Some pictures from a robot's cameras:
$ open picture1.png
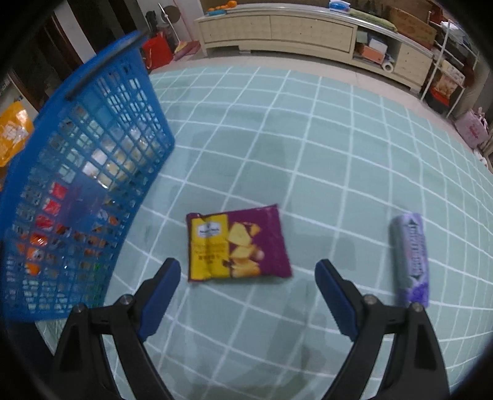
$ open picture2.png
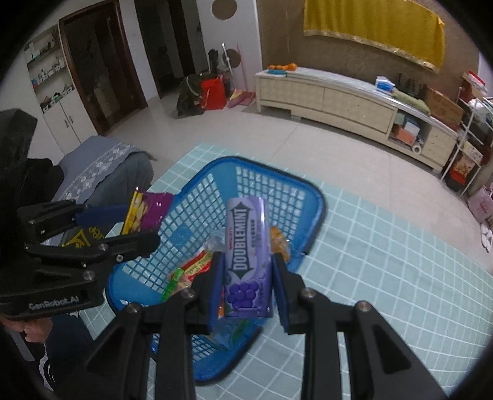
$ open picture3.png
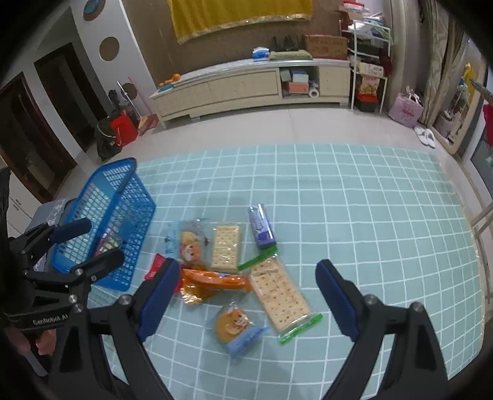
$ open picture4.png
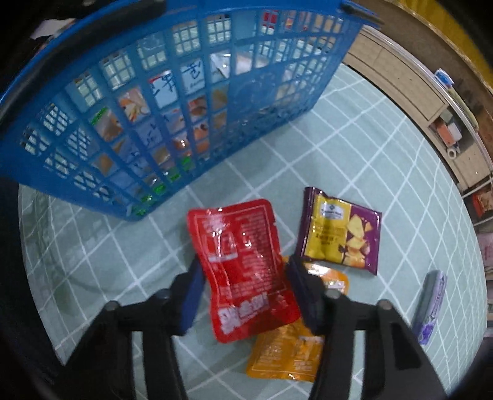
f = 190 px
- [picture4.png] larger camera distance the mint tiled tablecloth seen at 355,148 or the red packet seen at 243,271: mint tiled tablecloth
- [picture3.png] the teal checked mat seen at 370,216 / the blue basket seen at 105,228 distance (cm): 44.7
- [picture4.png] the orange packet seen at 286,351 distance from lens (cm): 9.7
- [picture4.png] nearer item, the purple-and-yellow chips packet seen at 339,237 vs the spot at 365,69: purple-and-yellow chips packet seen at 339,237
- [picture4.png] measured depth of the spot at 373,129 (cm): 17.2
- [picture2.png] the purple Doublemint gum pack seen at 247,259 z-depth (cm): 11.5
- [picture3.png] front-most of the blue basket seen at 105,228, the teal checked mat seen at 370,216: blue basket
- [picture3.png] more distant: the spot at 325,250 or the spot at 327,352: spot at 325,250
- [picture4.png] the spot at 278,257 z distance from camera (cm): 12.0
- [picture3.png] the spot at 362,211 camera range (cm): 29.8
